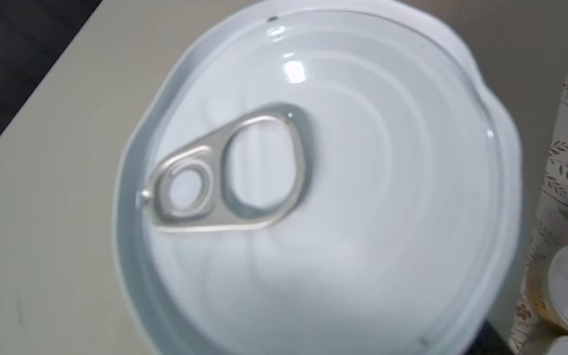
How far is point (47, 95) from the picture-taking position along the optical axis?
185 mm

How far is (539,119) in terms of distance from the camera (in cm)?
11.6

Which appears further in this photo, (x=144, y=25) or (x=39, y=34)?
(x=39, y=34)

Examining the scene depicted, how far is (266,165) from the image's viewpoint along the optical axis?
0.084 metres

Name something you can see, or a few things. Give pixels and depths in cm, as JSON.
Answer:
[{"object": "light-blue can", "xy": [317, 199], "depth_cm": 7.8}]

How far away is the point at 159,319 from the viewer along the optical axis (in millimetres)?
80

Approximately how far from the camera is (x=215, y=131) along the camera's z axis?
9.1 cm

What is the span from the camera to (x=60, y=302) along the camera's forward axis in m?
0.153

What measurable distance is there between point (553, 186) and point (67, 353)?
471 millimetres

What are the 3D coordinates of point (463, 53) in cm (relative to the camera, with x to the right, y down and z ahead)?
(3.9, -2.5, 7.5)

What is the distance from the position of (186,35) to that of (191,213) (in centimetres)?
11.2

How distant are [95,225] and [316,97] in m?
0.110

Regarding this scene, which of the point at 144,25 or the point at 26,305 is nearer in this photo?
the point at 26,305

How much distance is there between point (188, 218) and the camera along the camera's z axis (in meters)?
0.087

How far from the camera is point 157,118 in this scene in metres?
0.097

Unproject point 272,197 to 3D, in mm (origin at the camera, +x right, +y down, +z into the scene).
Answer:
(-2, 3, 82)

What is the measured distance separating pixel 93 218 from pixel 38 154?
4.3 cm
